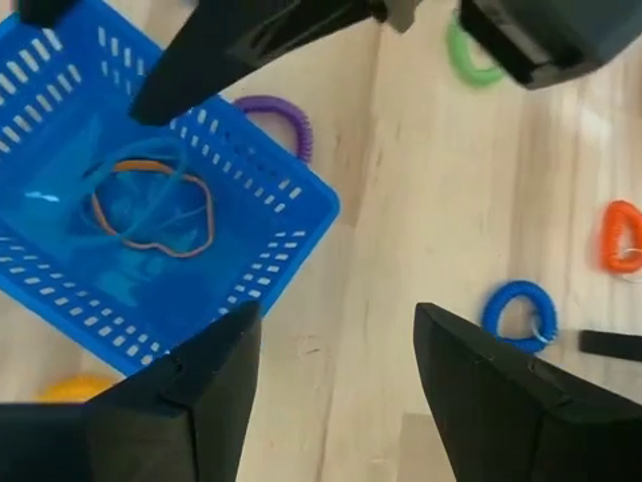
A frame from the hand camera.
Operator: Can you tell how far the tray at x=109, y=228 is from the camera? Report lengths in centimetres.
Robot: 21.4 cm.
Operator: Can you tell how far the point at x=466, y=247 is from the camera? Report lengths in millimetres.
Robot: 285 mm.
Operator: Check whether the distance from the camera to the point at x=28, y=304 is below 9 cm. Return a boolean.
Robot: False
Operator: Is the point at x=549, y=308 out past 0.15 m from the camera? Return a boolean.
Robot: True
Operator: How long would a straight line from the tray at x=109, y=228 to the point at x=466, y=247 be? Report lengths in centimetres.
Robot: 21.3 cm.
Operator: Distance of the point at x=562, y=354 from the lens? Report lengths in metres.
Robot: 0.298 m.
